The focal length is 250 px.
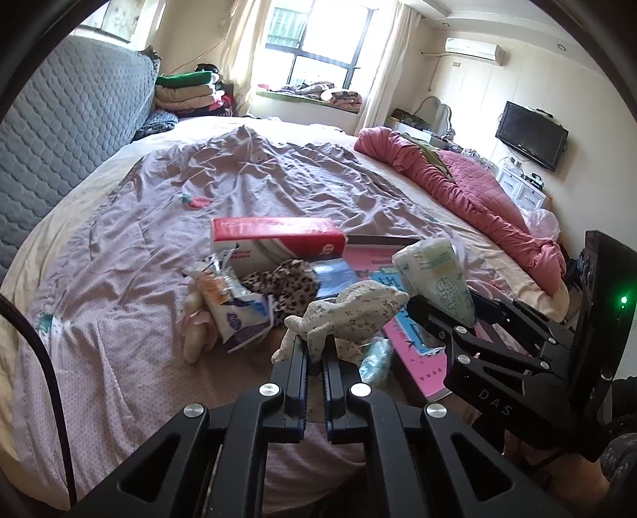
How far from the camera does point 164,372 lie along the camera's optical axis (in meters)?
0.198

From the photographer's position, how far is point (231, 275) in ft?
0.783

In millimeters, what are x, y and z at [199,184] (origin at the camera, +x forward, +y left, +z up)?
(506, 279, 224)

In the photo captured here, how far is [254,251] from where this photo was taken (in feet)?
0.937

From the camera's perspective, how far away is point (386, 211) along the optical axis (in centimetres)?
64.1

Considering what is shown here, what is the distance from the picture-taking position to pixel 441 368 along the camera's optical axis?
0.946 feet

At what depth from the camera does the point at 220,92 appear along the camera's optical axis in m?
1.635

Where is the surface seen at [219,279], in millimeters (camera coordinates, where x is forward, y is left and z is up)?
(227, 94, -1)

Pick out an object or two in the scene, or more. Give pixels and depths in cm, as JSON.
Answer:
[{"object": "red box", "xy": [278, 235], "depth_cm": 29.6}, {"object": "floral plush toy", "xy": [354, 311], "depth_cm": 10.8}, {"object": "bed", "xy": [131, 222], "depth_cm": 35.4}, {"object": "leopard-print cloth", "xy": [282, 279], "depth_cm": 26.4}]

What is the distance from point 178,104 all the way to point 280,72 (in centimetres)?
216.7

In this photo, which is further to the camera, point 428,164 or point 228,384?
point 428,164

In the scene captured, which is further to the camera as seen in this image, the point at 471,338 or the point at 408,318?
the point at 408,318

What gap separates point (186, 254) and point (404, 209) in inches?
23.33

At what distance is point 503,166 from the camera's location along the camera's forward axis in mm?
1618

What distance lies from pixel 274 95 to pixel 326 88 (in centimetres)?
77.7

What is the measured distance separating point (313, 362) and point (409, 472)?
0.069 m

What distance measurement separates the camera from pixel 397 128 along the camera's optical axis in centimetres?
270.9

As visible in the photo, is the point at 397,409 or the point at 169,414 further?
the point at 169,414
